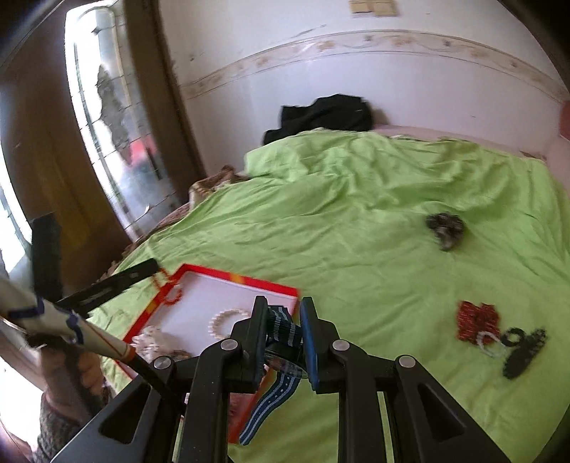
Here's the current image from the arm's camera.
(1) what depth is the surface at (247, 301) at
I need it in centimetres. Leave out the unit.
Solution: 38.2
(2) Camera distance of the surface at (148, 208) in centimetres? Leave out the unit.
Solution: 98.0
(3) The surface at (343, 248) is how far from the camera in centimetres? Leave out the unit.
Solution: 45.0
(4) Which lies at the greater depth: the surface at (333, 366) or the surface at (319, 94)?
Solution: surface at (319, 94)
(5) The surface at (439, 97) — depth in centimetres? Leave out the unit.
Solution: 48.4
(6) what is distance of the surface at (262, 283) to the camera
I need it in centimetres. Leave out the unit.
Solution: 38.9
